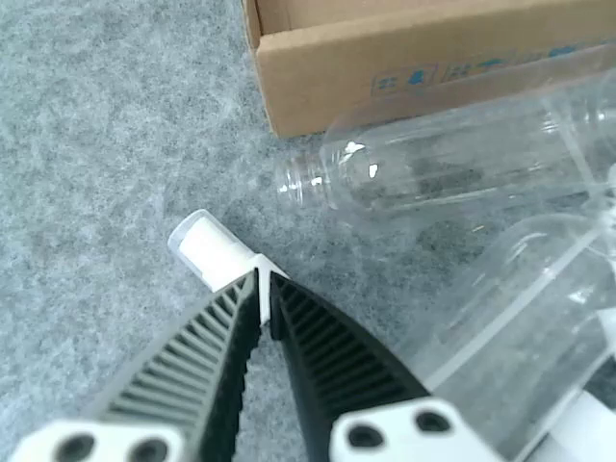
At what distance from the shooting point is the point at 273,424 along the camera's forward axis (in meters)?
0.138

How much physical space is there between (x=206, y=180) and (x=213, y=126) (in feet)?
0.070

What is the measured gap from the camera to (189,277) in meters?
0.154

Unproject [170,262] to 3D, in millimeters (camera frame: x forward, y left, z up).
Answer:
(156, 49, -10)

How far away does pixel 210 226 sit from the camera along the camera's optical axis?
0.150 meters

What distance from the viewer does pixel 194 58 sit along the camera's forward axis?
172 millimetres

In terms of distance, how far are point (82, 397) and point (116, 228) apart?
0.197 ft

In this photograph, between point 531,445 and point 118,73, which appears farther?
point 118,73

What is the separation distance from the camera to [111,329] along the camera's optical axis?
0.505ft

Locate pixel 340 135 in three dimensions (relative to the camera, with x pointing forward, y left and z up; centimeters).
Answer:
(15.8, -1.2, 3.6)

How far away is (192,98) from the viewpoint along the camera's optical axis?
0.553 ft

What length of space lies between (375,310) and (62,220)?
12.1cm

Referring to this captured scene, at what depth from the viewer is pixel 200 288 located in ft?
0.501

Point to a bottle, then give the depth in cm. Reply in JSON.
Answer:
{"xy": [433, 159], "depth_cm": 15.0}

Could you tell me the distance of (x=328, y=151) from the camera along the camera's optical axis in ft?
0.515

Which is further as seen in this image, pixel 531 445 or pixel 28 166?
pixel 28 166

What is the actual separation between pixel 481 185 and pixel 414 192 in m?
0.023
